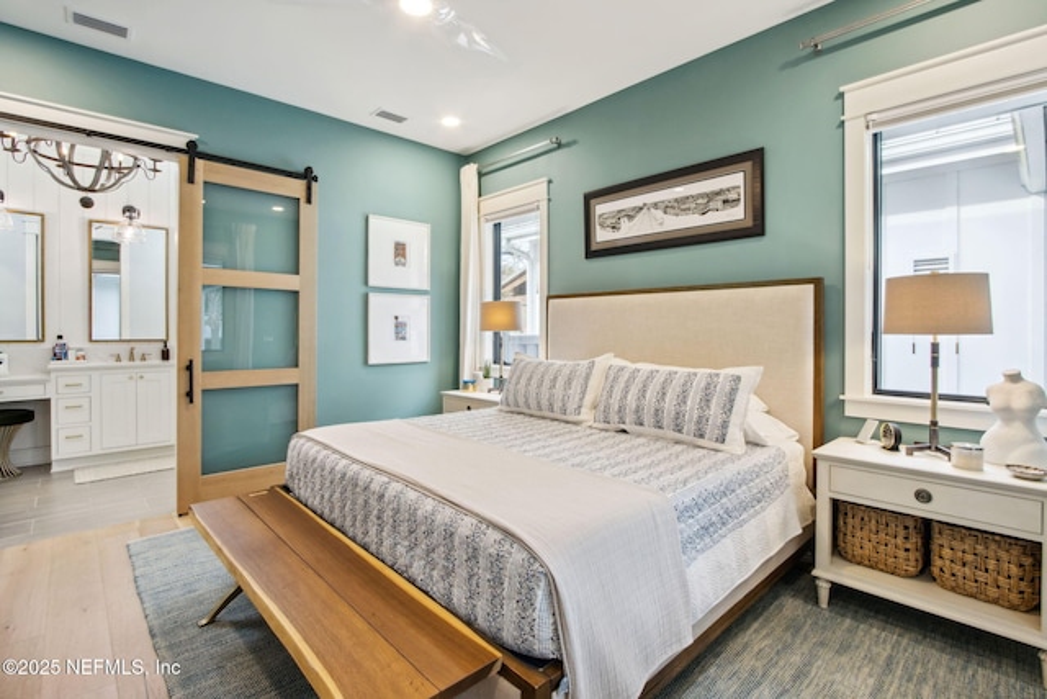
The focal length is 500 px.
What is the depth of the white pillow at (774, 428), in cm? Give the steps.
Endpoints: (745, 423), (798, 438)
Real span ≈ 27.5 cm
Apparent span = √((798 - 745)² + (438 - 423)²) = 55 px
Distance from the camera = focal length · real span / apparent span = 500 · 27.5 / 55 = 250.0 cm
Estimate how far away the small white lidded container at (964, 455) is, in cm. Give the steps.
Endpoints: (949, 457), (984, 457)
Real span ≈ 13.1 cm
Apparent span = 984 - 949 = 35 px
Distance from the camera = focal length · real span / apparent span = 500 · 13.1 / 35 = 187.1 cm
